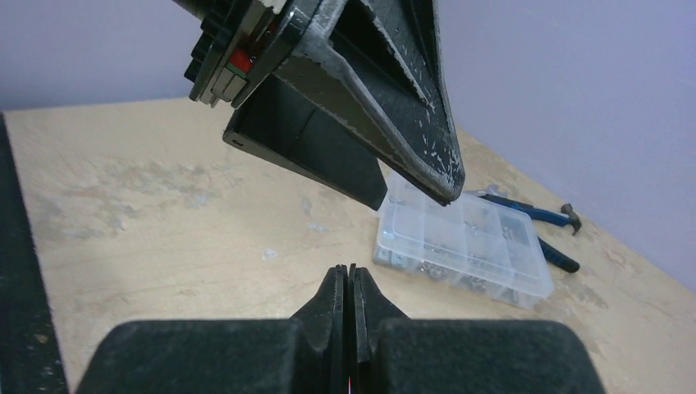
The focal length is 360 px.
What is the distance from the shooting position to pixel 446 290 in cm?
40.0

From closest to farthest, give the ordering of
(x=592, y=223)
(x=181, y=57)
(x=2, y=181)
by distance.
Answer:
1. (x=2, y=181)
2. (x=181, y=57)
3. (x=592, y=223)

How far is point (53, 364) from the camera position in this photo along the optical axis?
0.252m

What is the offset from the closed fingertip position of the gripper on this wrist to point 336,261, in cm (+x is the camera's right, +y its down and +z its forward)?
(-1.7, 3.9, 24.2)

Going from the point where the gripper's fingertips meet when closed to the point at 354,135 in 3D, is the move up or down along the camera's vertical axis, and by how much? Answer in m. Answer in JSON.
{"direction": "up", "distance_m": 0.048}

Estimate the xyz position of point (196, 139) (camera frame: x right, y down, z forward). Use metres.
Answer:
(-0.216, -0.085, 0.486)

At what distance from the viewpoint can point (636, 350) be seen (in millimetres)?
408

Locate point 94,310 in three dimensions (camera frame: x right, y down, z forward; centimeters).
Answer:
(-21.1, 8.8, 28.6)

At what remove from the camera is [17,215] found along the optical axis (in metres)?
0.333

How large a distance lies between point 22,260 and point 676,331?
721mm

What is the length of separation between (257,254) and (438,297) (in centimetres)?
20.1

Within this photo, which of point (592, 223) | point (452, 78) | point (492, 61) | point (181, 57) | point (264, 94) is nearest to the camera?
point (264, 94)

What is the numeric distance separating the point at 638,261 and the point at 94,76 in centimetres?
84.6

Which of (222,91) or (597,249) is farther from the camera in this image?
(597,249)

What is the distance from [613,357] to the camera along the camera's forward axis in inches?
15.35

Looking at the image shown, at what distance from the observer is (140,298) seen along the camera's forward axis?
0.993 feet

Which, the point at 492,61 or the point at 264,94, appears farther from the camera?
the point at 492,61

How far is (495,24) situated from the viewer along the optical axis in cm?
65.5

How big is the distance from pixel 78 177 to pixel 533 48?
0.698 metres

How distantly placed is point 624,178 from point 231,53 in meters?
0.650

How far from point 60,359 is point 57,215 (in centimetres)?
15.3

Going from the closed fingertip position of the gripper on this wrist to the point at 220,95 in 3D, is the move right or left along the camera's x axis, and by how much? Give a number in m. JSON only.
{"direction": "left", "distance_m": 0.046}

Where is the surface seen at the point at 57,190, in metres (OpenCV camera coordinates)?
(-0.306, -0.011, 0.363)

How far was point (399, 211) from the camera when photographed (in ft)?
1.373

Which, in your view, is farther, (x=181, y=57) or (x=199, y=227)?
(x=181, y=57)

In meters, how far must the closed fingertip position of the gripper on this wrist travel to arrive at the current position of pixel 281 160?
0.055

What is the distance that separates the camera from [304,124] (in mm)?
157
